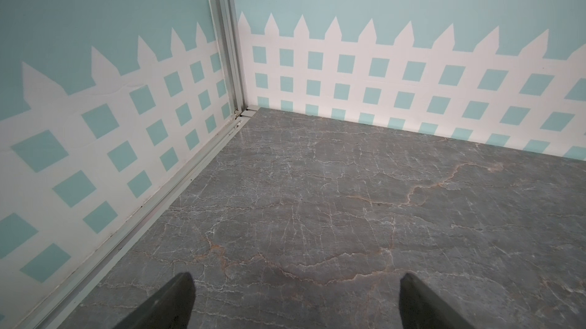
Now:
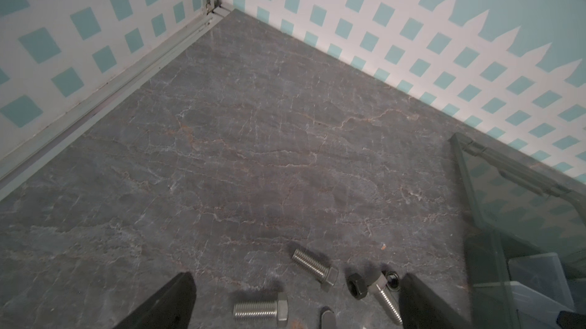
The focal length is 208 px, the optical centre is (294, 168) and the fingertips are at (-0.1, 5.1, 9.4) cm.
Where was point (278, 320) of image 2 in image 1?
out of view
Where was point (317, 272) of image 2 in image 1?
out of view
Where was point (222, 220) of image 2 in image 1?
out of view
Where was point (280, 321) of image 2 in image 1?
out of view
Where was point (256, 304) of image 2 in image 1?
out of view
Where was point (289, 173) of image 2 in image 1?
[361, 290]
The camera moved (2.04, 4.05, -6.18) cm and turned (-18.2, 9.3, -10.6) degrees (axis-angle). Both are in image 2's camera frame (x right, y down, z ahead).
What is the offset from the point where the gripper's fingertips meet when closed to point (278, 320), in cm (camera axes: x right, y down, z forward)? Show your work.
Match in image 1: out of view, so can't triangulate
Depth: about 18.9 cm
Right of the camera: about -1.4 cm
Down from the camera: about 13.0 cm
From the fingertips = (right, down, depth) - fingertips = (-1.4, 13.0, 18.9) - (-0.1, 5.1, 9.4) = (-1.3, 7.9, 9.5) cm
Between the fingers? no
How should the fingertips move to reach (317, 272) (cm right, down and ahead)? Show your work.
Match in image 1: out of view, so can't triangulate
Depth: about 22.1 cm
Right of the camera: about 2.5 cm
Down from the camera: about 10.4 cm
From the fingertips = (right, down, depth) - fingertips = (2.5, 10.4, 22.1) - (-0.1, 5.1, 9.4) = (2.6, 5.3, 12.7) cm
Between the fingers? no
